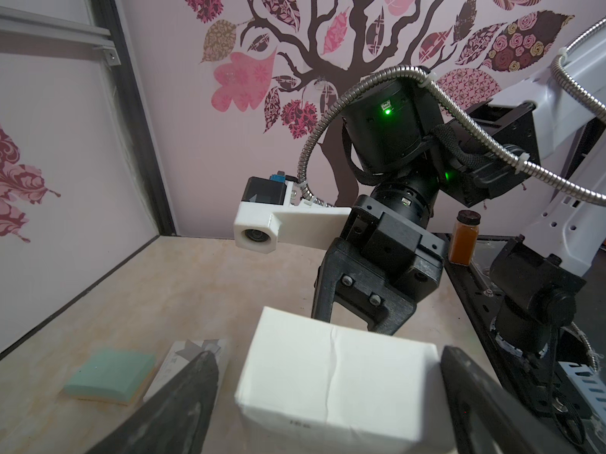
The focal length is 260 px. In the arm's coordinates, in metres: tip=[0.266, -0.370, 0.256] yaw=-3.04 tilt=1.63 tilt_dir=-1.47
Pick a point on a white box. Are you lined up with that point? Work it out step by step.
White box: pixel (337, 388)
Where the gripper would land if it went straight down: (326, 364)
Offset right in the image ≈ 0.004 m
Offset up in the image ≈ -0.010 m
Image right, in the arm's axes = (cos(yaw), sin(yaw)) = (cos(-3.04), sin(-3.04)) = (-0.995, -0.101)
Image up, in the arm's axes = (-sin(yaw), cos(yaw)) = (0.101, -0.995)
Move = offset right × image right + offset up × image up = 0.004 × (-0.995, -0.101) + (-0.010) × (0.101, -0.995) = (-0.005, 0.010) m
Target = tip + move = (0.266, -0.370) + (-0.005, 0.010) = (0.261, -0.360) m
Distance to move = √((-0.005)² + 0.010²) = 0.011 m
Lined up (within 0.02 m)? 0.011 < 0.02, so yes
